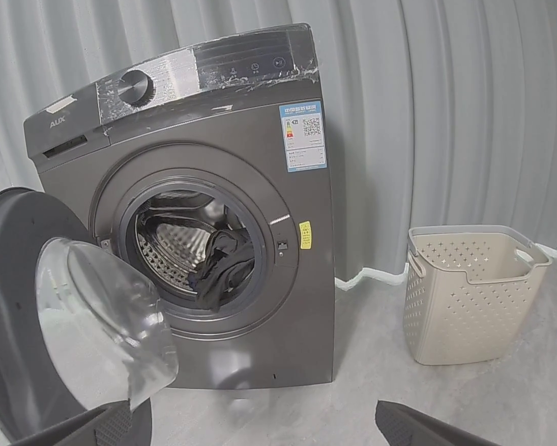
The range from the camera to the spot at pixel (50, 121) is 399 mm.
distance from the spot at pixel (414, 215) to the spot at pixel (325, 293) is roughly 752 mm
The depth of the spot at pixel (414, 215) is 1091 mm.
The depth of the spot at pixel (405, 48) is 851 mm.
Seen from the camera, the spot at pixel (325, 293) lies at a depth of 546 mm.
